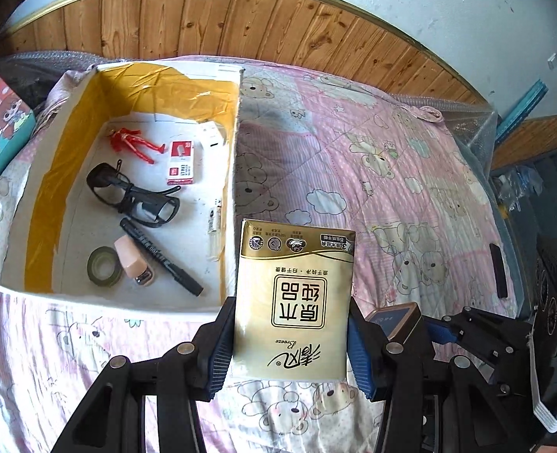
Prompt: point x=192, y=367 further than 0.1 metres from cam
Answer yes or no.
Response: no

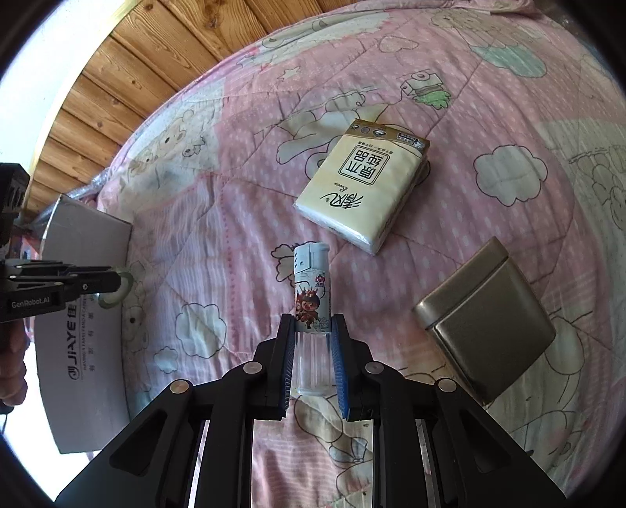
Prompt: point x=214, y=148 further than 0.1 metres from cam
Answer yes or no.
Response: yes

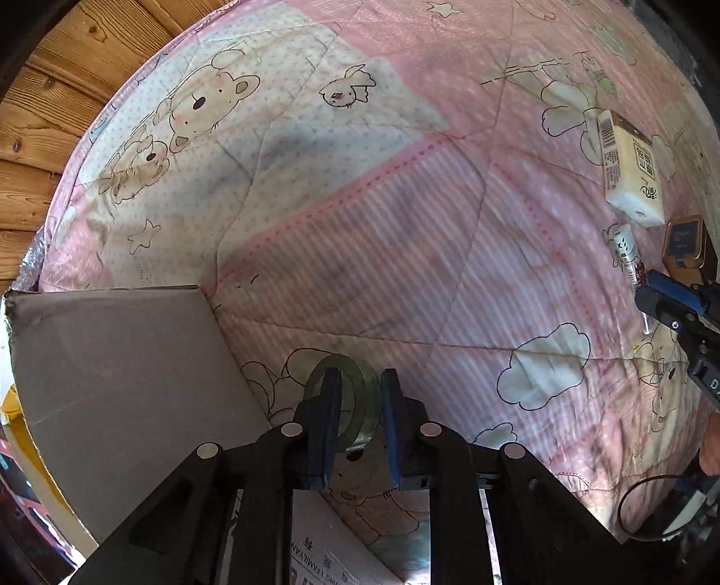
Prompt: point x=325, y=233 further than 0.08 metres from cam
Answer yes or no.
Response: yes

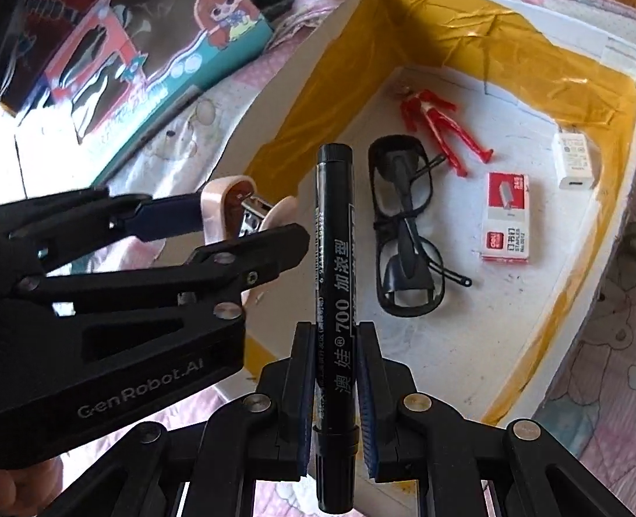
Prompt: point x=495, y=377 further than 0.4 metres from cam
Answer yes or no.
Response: no

